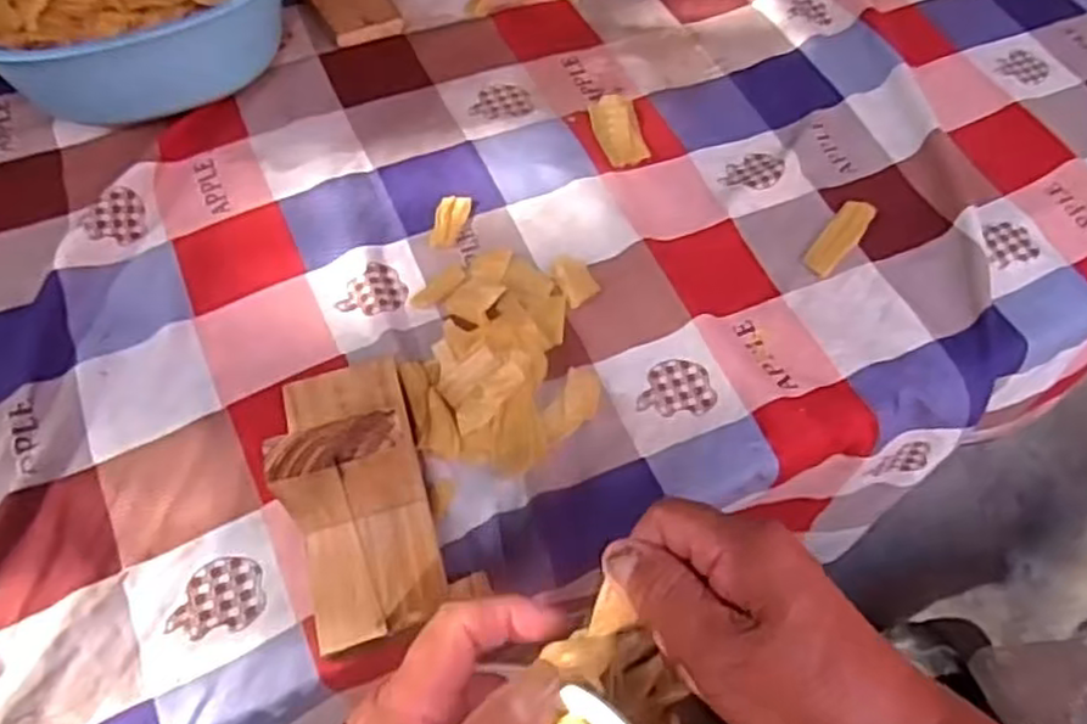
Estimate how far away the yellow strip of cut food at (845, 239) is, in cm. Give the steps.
Opposite edges: (868, 202), (812, 273)
True size ≈ 6.7 cm
Apparent size = √((868 − 812)² + (273 − 202)²) = 90 px
Focal length ≈ 850 px
Depth = focal length × true size / apparent size = 850 × 6.7 / 90 = 63.3 cm
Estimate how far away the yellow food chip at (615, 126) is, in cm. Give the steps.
Opposite edges: (604, 94), (630, 166)
True size ≈ 6.3 cm
Apparent size = √((630 − 604)² + (166 − 94)²) = 77 px
Depth = focal length × true size / apparent size = 850 × 6.3 / 77 = 69.5 cm
